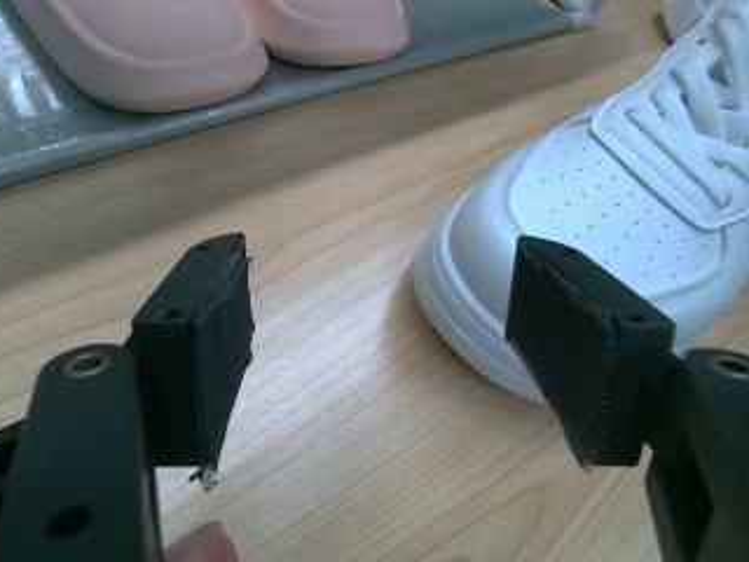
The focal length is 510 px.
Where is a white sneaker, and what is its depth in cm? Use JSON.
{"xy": [656, 183], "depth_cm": 17.4}
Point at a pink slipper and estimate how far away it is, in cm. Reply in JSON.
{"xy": [157, 55], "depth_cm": 20.1}
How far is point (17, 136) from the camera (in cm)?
19.8
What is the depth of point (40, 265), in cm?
17.6
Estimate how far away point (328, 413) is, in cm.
17.2
